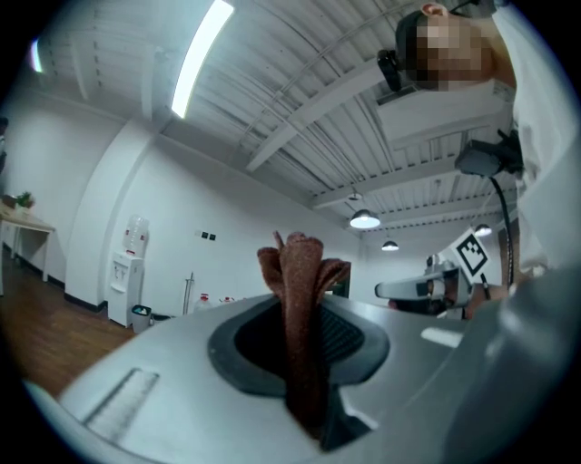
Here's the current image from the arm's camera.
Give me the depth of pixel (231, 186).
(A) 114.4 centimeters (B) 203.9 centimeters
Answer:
B
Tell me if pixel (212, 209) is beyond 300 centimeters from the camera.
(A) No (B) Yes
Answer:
A
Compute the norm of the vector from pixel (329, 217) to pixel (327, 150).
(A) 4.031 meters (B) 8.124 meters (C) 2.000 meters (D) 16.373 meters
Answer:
C
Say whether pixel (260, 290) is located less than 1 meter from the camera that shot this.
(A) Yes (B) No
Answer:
B
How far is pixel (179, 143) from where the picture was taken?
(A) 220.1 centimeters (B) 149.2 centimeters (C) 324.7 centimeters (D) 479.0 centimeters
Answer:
B
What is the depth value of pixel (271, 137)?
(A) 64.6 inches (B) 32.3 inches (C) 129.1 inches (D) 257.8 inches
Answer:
A
